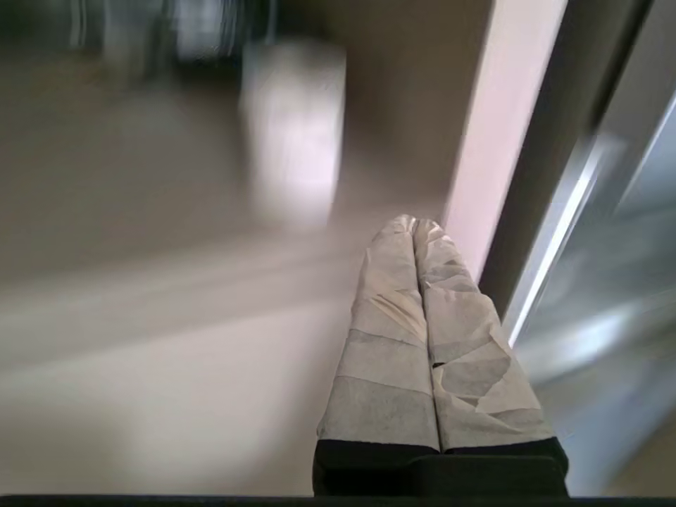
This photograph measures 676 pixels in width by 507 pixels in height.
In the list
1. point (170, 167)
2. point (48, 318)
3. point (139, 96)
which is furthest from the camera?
point (139, 96)

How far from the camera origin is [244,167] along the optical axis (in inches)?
16.56

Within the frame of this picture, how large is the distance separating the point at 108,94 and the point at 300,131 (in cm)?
30.2

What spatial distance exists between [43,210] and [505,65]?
366mm

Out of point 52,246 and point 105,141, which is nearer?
point 52,246

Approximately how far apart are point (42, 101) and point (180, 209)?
0.28 metres

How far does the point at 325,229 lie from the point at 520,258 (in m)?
0.25

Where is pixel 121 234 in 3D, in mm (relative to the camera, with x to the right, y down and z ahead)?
(-158, -14, 352)

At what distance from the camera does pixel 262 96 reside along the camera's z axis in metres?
0.35

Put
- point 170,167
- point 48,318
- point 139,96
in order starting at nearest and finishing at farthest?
point 48,318 → point 170,167 → point 139,96

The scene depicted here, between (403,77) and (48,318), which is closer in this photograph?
(48,318)

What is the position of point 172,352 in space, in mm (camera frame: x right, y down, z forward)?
(-134, 80, 386)

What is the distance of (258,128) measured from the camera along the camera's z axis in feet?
1.21

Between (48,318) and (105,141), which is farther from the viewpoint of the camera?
(105,141)

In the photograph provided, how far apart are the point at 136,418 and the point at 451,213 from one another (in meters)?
0.33

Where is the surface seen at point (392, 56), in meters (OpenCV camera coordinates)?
(0.051, -0.183, 0.427)

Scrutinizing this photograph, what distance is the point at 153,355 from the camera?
382mm

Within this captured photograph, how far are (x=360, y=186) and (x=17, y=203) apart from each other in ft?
0.89

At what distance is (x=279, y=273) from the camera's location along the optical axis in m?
0.38

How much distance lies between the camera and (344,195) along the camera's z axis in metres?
0.39

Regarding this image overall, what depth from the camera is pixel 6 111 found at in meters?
0.50

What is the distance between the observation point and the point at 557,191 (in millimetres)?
421

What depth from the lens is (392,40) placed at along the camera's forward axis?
0.42 meters
